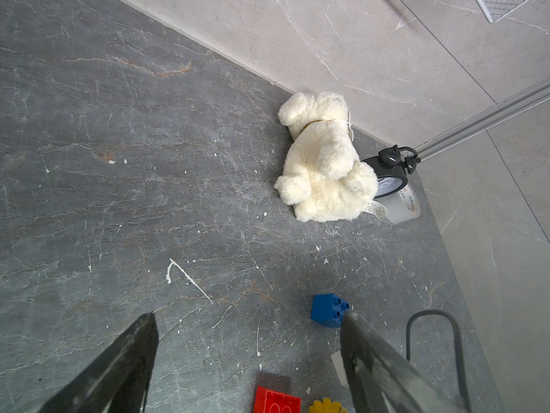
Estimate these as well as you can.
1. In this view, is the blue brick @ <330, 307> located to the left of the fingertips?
nope
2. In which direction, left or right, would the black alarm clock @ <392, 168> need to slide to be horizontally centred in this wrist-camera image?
left
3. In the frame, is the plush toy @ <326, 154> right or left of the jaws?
right
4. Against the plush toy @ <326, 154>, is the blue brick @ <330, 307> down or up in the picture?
down
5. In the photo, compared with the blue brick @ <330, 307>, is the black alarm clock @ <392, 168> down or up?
up
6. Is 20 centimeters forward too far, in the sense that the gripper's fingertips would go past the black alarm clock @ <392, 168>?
nope
